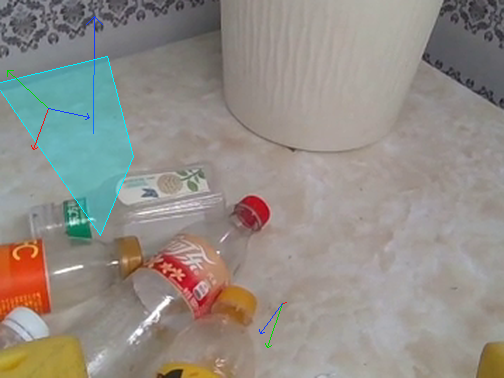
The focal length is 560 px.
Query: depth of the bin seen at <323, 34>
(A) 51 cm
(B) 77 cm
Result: A
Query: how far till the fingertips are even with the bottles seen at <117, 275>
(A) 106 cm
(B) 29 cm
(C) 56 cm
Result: B
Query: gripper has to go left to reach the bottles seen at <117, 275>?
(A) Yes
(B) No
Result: A
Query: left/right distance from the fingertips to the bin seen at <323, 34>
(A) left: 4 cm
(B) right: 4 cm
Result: B
